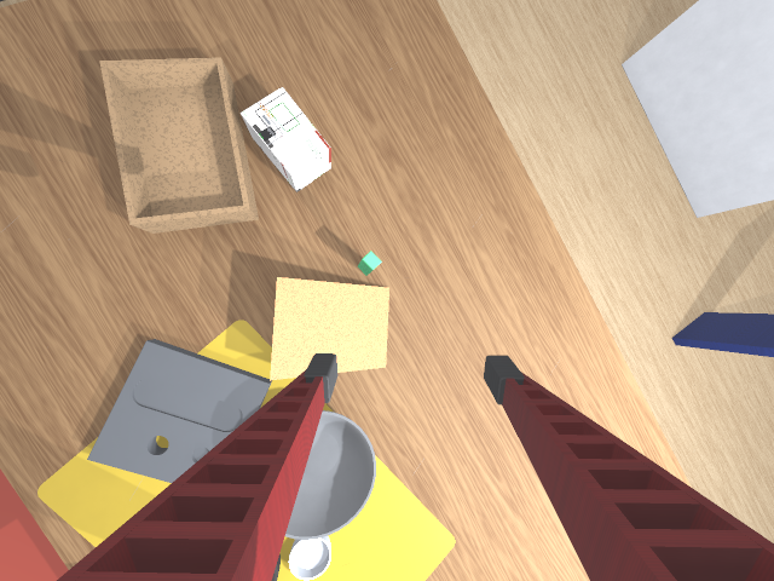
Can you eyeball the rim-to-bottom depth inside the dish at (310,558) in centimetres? ~1.1 cm.
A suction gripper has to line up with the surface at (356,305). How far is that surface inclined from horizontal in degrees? ~26°.
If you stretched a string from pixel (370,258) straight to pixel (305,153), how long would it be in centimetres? ~14.9 cm.
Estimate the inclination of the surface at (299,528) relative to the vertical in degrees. ~18°.
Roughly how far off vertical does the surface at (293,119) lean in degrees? ~90°.
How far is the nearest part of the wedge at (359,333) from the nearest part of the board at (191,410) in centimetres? ~2.0 cm.
